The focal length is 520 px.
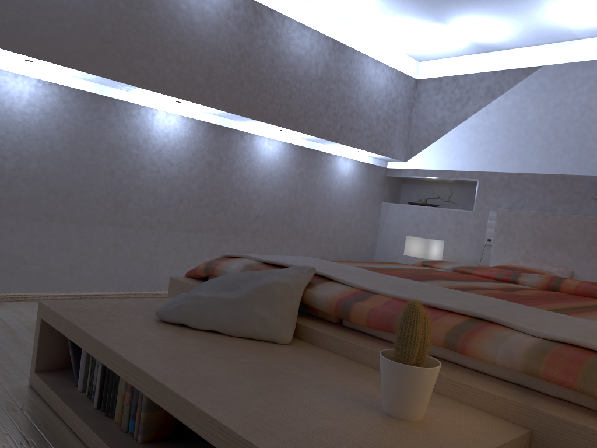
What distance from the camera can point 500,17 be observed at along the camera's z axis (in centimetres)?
386

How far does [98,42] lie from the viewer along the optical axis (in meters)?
3.00

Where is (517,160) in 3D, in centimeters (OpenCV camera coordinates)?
(185, -54, 437)

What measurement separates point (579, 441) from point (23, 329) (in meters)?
2.39

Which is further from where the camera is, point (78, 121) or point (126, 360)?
point (78, 121)

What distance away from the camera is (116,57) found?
308cm

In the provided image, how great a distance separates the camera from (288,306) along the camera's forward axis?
1766 mm

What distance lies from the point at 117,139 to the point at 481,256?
3081 millimetres

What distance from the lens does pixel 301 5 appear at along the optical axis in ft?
13.2

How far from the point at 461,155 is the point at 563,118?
90 centimetres

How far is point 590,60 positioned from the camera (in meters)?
4.02

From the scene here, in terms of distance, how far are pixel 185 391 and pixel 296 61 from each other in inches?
131

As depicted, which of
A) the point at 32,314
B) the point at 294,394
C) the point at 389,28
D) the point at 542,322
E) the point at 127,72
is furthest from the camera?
the point at 389,28

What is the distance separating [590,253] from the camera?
382 cm

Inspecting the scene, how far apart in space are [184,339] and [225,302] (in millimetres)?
209

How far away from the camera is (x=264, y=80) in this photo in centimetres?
386

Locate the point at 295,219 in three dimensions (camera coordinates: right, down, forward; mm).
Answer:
(-23, -43, 4535)

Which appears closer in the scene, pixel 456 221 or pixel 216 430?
pixel 216 430

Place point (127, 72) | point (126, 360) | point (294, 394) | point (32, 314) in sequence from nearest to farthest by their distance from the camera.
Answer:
point (294, 394)
point (126, 360)
point (32, 314)
point (127, 72)

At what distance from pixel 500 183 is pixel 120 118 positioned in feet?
10.2

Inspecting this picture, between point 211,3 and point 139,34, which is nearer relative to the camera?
point 139,34

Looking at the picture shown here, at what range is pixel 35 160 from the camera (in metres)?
3.04

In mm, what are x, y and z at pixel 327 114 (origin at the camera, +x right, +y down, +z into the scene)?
(248, -920, 4350)
